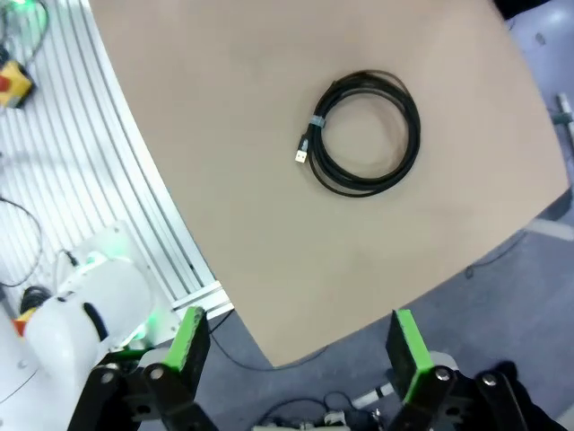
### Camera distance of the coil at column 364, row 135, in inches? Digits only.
15.7

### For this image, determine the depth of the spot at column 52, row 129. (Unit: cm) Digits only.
51.5

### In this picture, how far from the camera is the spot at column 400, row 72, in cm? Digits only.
39.1

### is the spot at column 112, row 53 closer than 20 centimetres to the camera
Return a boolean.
false

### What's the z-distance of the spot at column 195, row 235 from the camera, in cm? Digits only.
40.5

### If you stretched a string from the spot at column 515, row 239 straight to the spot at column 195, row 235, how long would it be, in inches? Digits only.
62.5

